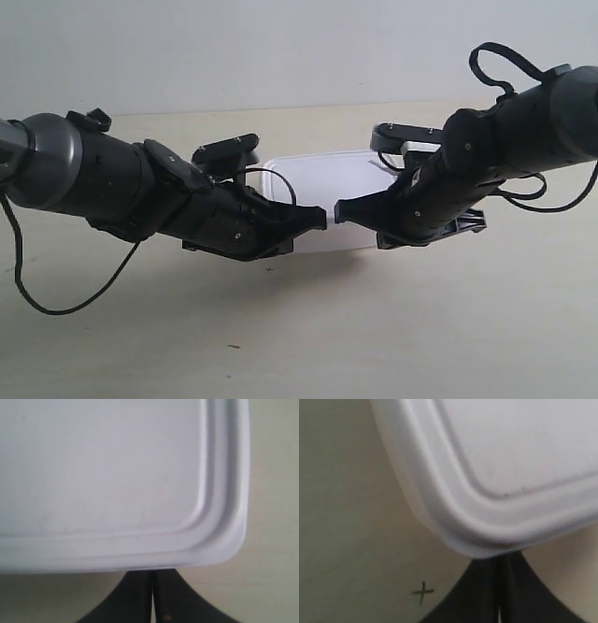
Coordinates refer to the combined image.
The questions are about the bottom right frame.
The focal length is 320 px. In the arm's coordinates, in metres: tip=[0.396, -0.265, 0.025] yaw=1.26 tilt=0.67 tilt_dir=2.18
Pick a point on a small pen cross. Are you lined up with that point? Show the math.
Small pen cross: at (423, 591)
Where the gripper would land if it went straight down: (460, 557)
Gap right in the picture ~ -0.018 m
Gap up in the picture ~ -0.015 m
Picture right, in the arm's axes = (cos(yaw), sin(yaw)) = (cos(1.26), sin(1.26)) = (0.306, 0.952)
Picture up, in the arm's axes = (-sin(yaw), cos(yaw)) = (-0.952, 0.306)
Move = gap right * picture right + gap up * picture up = -0.018 * (0.306, 0.952) + (-0.015) * (-0.952, 0.306) = (0.009, -0.022) m
New position = tip + move = (0.396, -0.265) + (0.009, -0.022) = (0.405, -0.287) m
Distance to move = sqrt(0.009**2 + (-0.022)**2) = 0.024 m
Lined up (within 0.02 m)? 0.024 >= 0.02, so no
